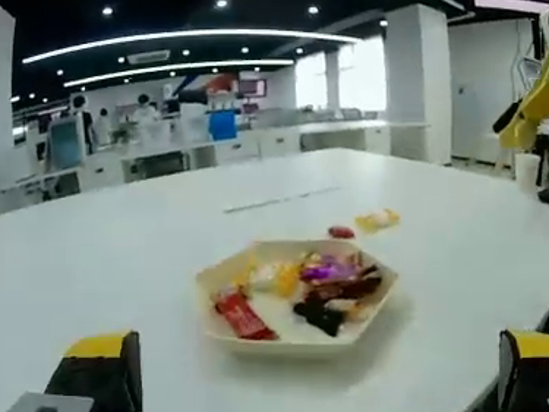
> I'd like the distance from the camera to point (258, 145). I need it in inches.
101.3 inches.
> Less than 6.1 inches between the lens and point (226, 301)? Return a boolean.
False
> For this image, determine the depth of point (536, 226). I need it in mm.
Somewhere near 402 millimeters.
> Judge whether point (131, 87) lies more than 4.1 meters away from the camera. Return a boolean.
True
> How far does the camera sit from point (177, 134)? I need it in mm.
Approximately 2464 millimeters.
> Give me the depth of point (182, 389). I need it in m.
It's roughly 0.211 meters from the lens.
